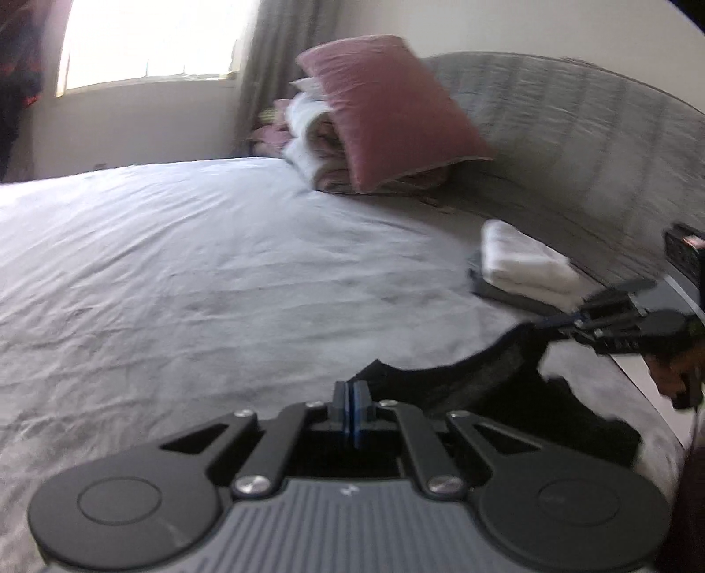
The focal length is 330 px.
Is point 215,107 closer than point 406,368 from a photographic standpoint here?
No

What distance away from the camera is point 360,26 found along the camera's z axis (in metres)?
1.610

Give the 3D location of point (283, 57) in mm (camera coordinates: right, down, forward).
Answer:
(-461, -1768, 1772)

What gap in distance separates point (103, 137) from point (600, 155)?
2.659m

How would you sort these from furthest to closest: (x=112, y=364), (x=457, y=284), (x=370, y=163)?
(x=370, y=163) > (x=457, y=284) > (x=112, y=364)

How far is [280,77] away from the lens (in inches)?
73.08

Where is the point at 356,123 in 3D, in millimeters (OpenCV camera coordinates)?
(18, -510, 799)

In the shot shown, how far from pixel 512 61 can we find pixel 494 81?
11.7 centimetres

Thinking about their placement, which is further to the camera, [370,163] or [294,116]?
[294,116]

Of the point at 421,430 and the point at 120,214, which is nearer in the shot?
the point at 421,430

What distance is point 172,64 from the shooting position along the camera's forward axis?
64.22 inches

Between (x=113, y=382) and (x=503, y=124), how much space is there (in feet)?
4.041

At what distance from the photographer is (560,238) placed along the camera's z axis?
2.553 feet

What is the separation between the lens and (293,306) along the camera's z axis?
1.340 feet

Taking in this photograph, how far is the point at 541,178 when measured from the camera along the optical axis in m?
0.800

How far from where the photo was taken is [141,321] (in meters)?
0.323

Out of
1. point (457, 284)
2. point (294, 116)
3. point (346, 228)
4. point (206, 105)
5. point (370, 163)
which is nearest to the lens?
point (457, 284)

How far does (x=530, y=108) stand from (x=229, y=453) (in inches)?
47.61

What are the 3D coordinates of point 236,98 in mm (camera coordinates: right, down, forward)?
(-774, -1450, 1821)

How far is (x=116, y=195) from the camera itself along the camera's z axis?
715 millimetres

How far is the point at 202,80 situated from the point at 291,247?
2.123 meters

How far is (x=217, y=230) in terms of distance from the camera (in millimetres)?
577

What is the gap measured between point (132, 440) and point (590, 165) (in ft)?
3.592
